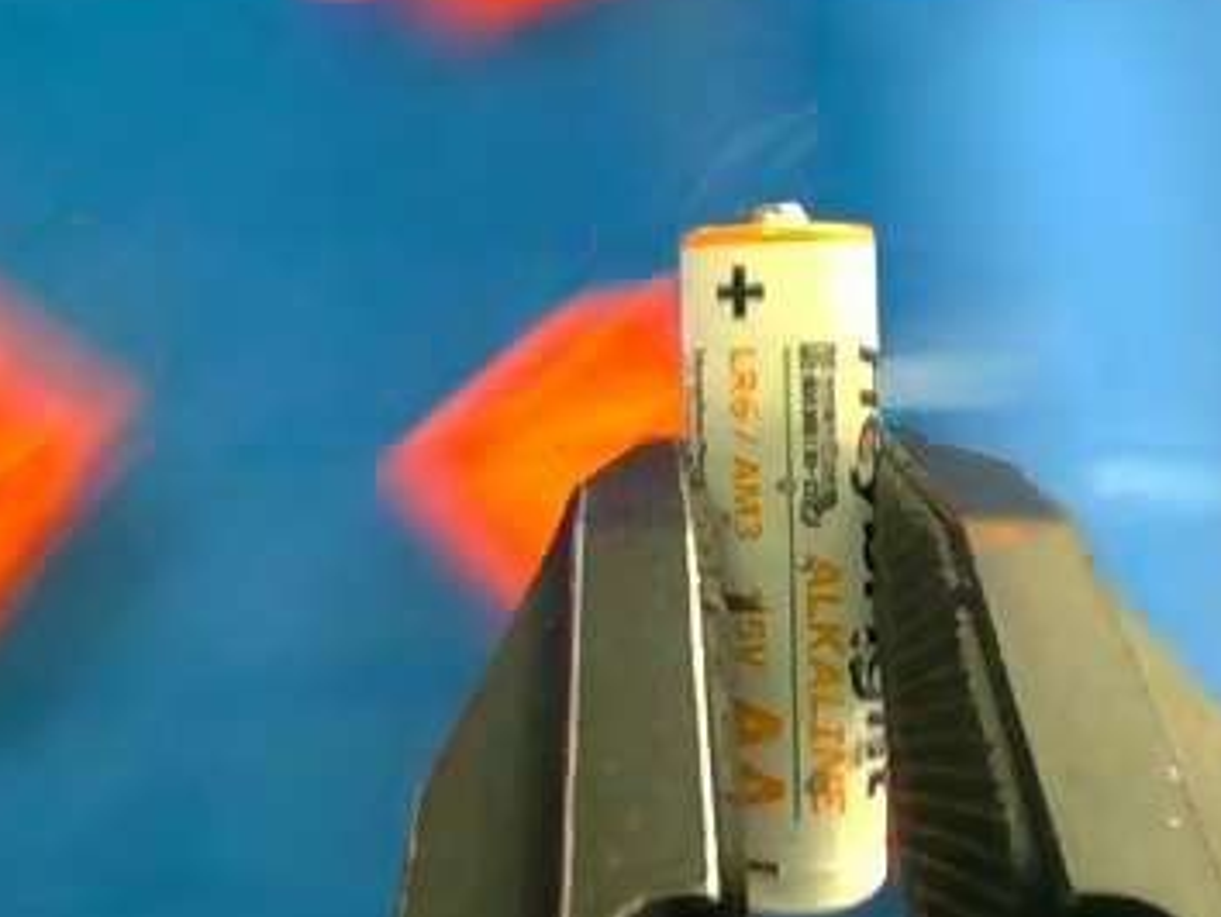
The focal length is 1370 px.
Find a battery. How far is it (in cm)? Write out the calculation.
Location: (777, 287)
Endpoints: (777, 208), (792, 911)
Apparent size = sqrt((792 - 777)^2 + (911 - 208)^2) = 703 px
Real size: about 4.9 cm
Distance = focal length * real size / apparent size = 1370 * 4.9 / 703 = 9.5 cm
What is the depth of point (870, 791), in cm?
9.4
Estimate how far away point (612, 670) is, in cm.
6.8
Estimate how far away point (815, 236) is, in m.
0.093
